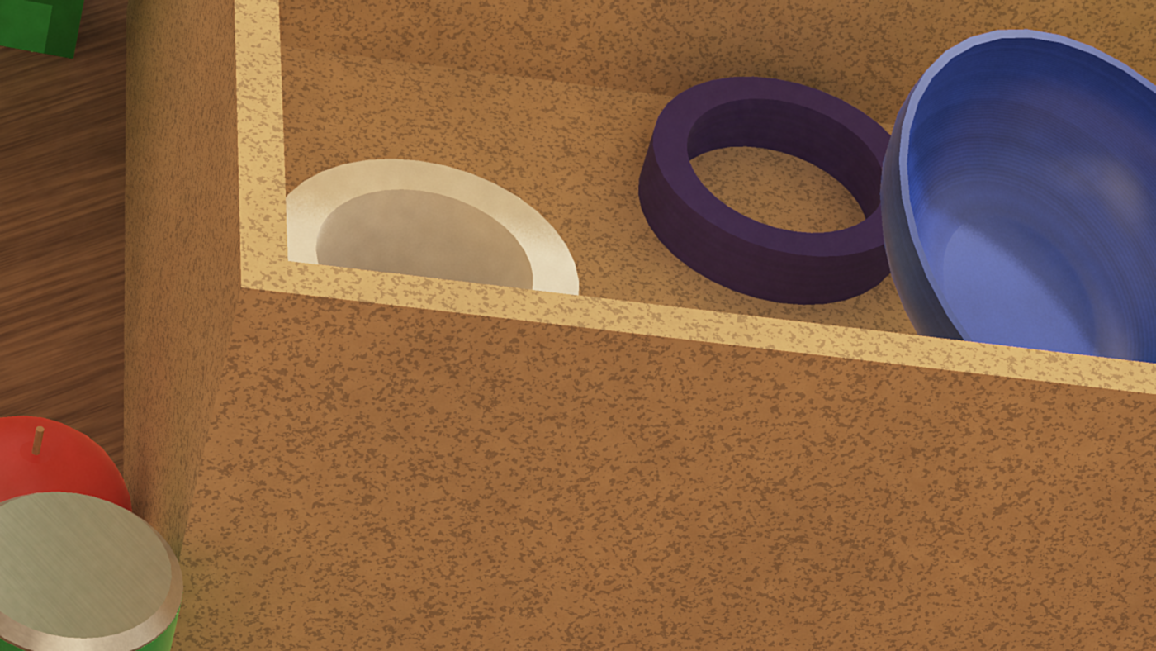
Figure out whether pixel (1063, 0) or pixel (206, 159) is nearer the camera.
pixel (206, 159)

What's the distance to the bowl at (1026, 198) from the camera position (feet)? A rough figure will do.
roughly 5 ft

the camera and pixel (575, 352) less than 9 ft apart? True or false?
true

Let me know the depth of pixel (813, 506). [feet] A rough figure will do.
roughly 4 ft

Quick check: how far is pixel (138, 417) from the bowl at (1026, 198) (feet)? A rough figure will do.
roughly 1 ft

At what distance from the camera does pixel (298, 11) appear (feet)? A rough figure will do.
roughly 5 ft

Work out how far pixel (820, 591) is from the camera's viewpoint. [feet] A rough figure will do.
roughly 4 ft

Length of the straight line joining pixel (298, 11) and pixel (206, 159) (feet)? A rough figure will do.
roughly 1 ft

